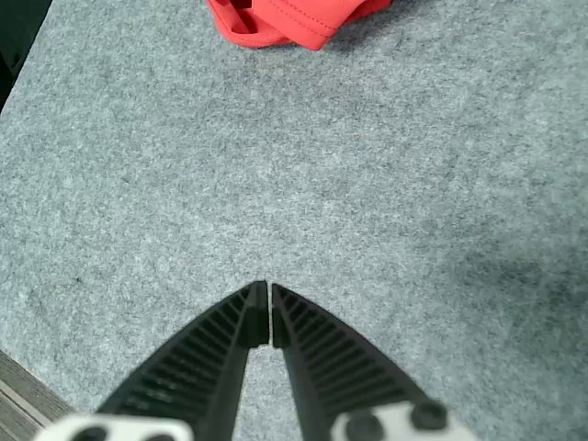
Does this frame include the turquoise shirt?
no
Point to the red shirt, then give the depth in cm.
(288, 19), 23.0 cm
